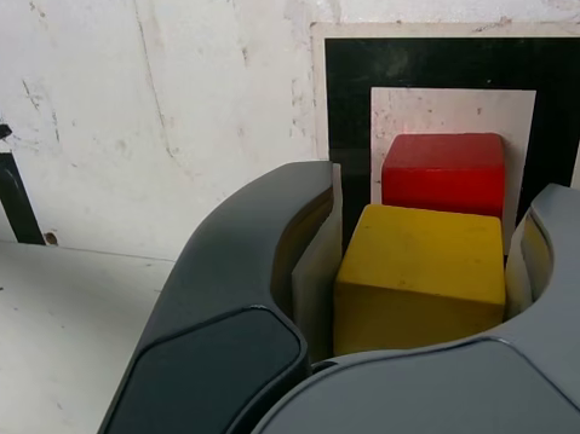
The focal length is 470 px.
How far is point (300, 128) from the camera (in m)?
0.201
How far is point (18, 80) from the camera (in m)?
0.224
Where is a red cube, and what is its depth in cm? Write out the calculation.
Position in the image: (447, 172)
Opposite edges: (383, 166), (504, 176)
Apparent span = √((504 − 383)² + (176 − 166)²) = 121 px
True span ≈ 3.9 cm
Distance from the camera = focal length × true span / apparent span = 470 × 3.9 / 121 = 15.1 cm
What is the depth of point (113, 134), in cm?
22.5
